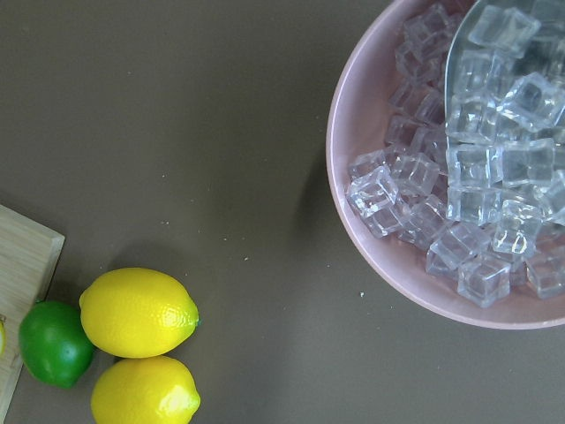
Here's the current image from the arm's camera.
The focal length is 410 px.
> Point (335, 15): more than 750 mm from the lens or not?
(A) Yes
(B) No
B
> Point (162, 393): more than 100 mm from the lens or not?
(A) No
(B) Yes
B
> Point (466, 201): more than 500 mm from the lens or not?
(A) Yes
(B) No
B
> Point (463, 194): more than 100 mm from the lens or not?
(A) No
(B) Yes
B
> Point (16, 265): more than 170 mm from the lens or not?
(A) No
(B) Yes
B
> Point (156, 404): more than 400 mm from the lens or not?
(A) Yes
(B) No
B
